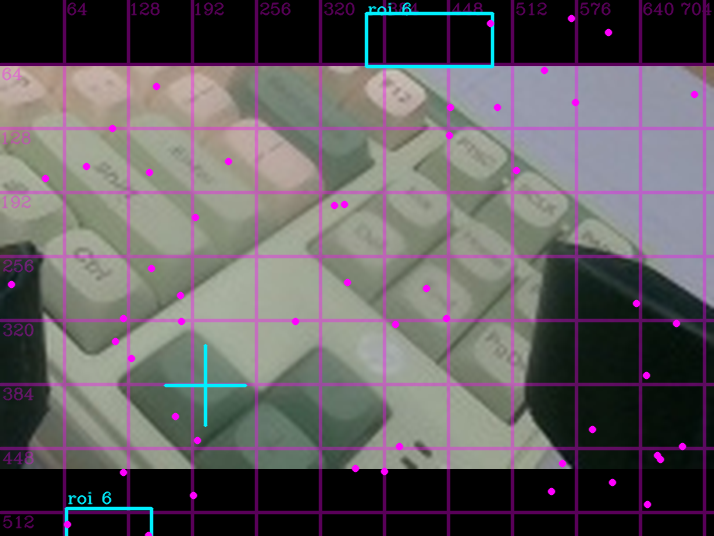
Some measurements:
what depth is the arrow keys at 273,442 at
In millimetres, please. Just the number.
134
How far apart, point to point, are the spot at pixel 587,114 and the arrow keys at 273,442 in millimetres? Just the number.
251
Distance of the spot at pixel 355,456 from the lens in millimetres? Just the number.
147
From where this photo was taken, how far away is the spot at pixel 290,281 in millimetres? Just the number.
167
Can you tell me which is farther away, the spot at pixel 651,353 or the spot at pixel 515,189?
spot at pixel 515,189
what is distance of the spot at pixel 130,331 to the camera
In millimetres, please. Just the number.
144
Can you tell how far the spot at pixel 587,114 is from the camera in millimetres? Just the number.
341
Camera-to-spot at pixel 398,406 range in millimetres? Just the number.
158
